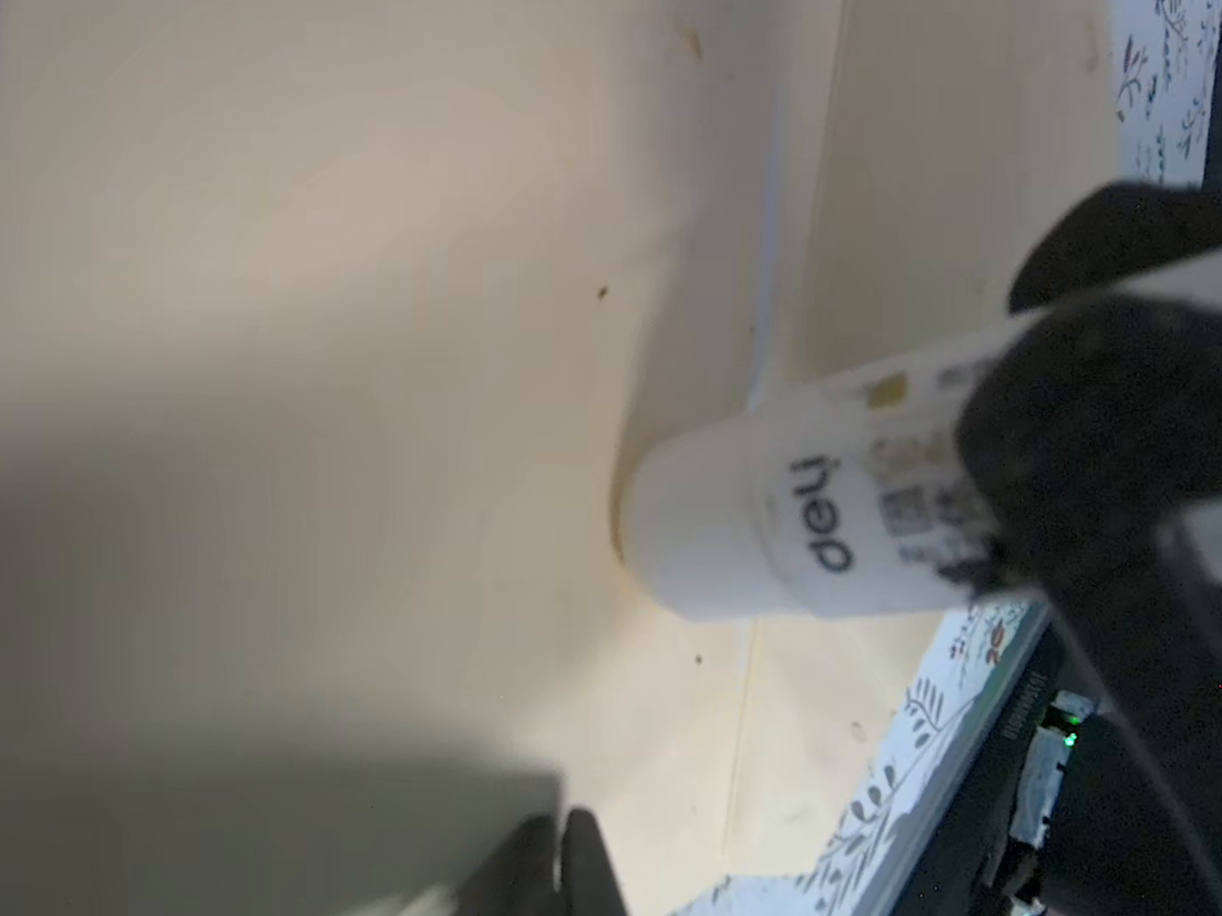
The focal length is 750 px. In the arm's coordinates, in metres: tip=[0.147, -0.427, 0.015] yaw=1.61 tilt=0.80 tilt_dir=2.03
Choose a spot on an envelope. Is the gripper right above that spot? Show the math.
Envelope: at (296, 226)
Where the gripper would land: (531, 848)
Gap right in the picture ≈ -0.029 m
Gap up in the picture ≈ 0.071 m
Picture right, in the arm's axes = (cos(yaw), sin(yaw)) = (cos(1.61), sin(1.61)) = (-0.039, 0.999)
Picture up, in the arm's axes = (-sin(yaw), cos(yaw)) = (-0.999, -0.039)
Move = gap right × picture right + gap up × picture up = -0.029 × (-0.039, 0.999) + 0.071 × (-0.999, -0.039) = (-0.070, -0.032) m
New position = tip + move = (0.147, -0.427) + (-0.070, -0.032) = (0.077, -0.459) m
Length of the move = √((-0.070)² + (-0.032)²) = 0.077 m
Lined up (within 0.02 m)? 0.077 ≥ 0.02, so no
